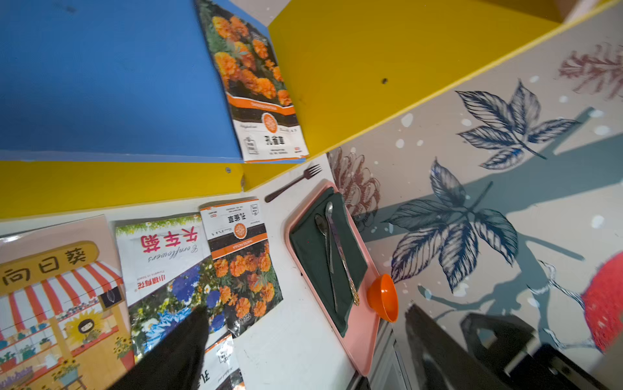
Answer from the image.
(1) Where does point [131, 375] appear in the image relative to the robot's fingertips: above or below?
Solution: Below.
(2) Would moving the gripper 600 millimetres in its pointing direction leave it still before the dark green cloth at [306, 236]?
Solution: Nope.
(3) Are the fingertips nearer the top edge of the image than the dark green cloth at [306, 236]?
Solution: Nope.
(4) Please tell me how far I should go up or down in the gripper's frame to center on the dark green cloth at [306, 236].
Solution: 208 millimetres down.
